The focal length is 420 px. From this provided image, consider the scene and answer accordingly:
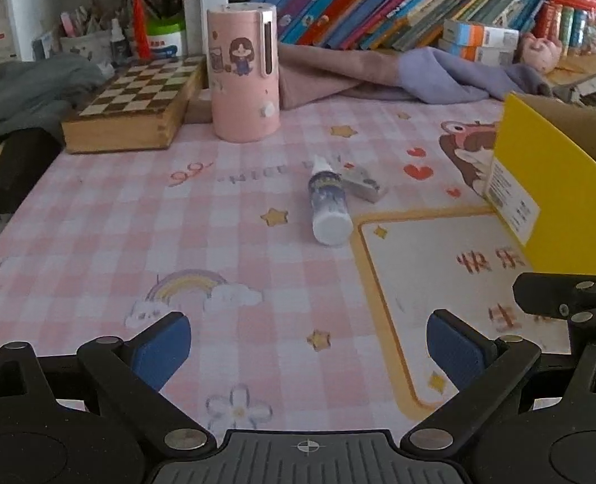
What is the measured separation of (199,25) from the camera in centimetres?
66.6

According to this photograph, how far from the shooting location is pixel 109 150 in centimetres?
49.6

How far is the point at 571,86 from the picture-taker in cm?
62.1

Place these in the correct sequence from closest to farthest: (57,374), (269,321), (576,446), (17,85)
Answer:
(576,446), (57,374), (269,321), (17,85)

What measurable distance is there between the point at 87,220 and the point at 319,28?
1.786 feet

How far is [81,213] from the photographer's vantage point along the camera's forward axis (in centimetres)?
40.0

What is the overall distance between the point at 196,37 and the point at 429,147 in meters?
0.466

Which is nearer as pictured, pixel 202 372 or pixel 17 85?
pixel 202 372

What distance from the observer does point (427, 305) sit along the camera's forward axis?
310 millimetres

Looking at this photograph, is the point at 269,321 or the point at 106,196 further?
the point at 106,196

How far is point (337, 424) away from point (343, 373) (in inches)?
1.52

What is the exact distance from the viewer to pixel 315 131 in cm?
53.8

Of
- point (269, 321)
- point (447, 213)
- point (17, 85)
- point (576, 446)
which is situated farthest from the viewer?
point (17, 85)

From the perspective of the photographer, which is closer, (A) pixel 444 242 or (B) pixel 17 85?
(A) pixel 444 242

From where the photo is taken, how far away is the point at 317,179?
389 mm

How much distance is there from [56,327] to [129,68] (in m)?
0.521

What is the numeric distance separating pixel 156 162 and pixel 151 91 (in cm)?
13.2

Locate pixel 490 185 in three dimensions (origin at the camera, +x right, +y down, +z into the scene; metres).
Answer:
(0.202, -0.057, 0.405)

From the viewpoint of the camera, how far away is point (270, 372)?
26.8 cm

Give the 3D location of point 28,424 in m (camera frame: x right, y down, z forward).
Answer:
(-0.048, 0.033, 0.058)

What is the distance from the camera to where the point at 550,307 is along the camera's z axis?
0.146 metres

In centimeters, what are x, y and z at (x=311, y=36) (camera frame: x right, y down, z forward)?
(2.2, -37.8, 70.6)

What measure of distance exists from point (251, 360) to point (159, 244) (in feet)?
0.498
